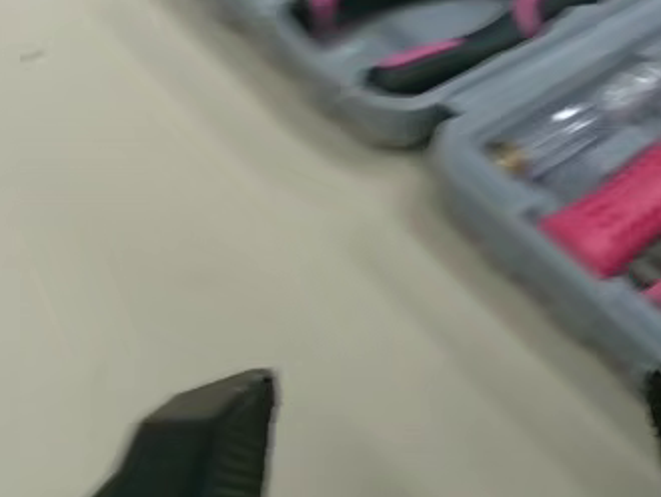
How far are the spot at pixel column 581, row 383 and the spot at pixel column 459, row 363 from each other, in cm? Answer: 3.0cm
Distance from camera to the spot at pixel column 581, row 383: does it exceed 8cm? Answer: yes
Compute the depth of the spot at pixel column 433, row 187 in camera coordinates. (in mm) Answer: 222mm
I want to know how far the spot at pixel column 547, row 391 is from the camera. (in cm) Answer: 18.3cm
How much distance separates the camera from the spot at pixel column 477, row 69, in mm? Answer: 231mm
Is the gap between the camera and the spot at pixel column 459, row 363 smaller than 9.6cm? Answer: no
